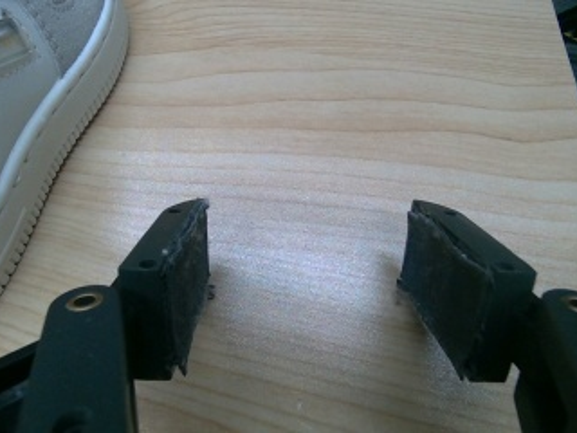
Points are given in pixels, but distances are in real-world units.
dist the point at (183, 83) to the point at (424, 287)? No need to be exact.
Best guess: 11 centimetres.
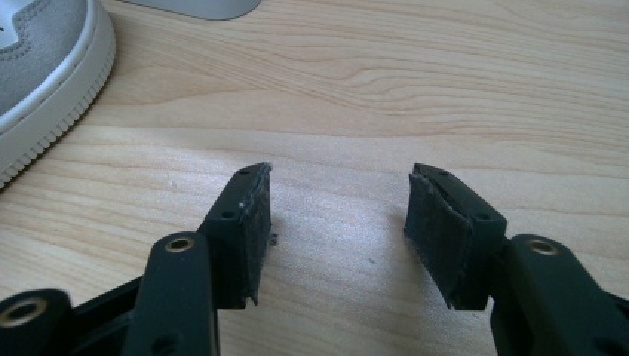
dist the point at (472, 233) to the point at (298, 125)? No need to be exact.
Best guess: 8 centimetres.
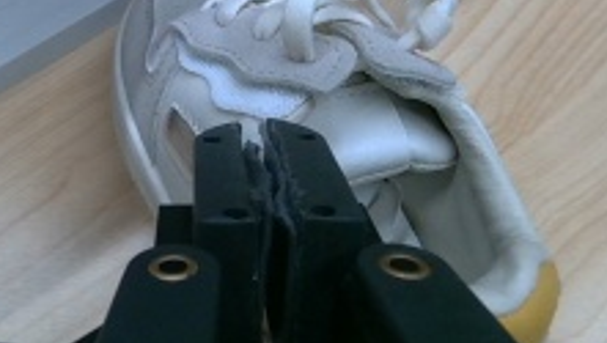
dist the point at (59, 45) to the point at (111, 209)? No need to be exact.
Best guess: 7 centimetres.
